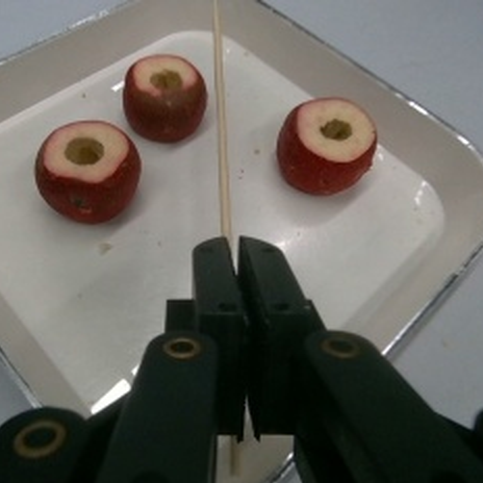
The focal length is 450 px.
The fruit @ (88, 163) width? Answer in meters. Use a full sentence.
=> The width of the fruit @ (88, 163) is 0.030 m.
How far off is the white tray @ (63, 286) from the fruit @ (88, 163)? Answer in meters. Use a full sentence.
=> The segment joining the fruit @ (88, 163) and the white tray @ (63, 286) has a length of 0.038 m.
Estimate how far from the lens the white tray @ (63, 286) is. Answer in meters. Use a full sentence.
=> The depth at the white tray @ (63, 286) is 0.132 m.
